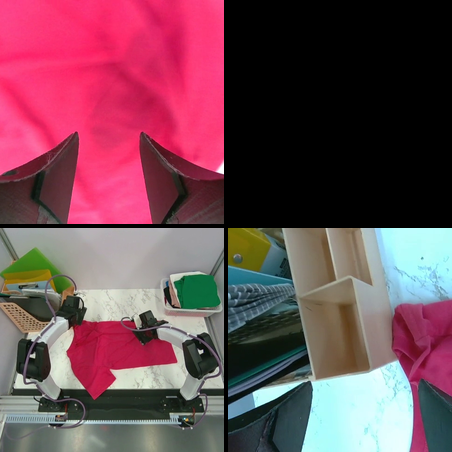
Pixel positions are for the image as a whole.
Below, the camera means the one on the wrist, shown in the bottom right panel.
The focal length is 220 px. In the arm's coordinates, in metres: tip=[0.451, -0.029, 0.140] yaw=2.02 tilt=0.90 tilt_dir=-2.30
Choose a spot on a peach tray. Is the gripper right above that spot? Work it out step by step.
Peach tray: at (341, 330)
Going straight down, the gripper lands at: (409, 369)
Gap right in the picture ≈ -0.080 m
Gap up in the picture ≈ 0.046 m
Picture right, in the arm's axes = (cos(yaw), sin(yaw)) = (cos(2.02), sin(2.02)) = (-0.434, 0.901)
Picture up, in the arm's axes = (-sin(yaw), cos(yaw)) = (-0.901, -0.434)
Move = gap right × picture right + gap up × picture up = -0.080 × (-0.434, 0.901) + 0.046 × (-0.901, -0.434) = (-0.007, -0.092) m
Target = tip + move = (0.451, -0.029) + (-0.007, -0.092) = (0.444, -0.121) m
Length of the move = √((-0.007)² + (-0.092)²) = 0.092 m
Lined up (within 0.02 m)? 0.092 ≥ 0.02, so no
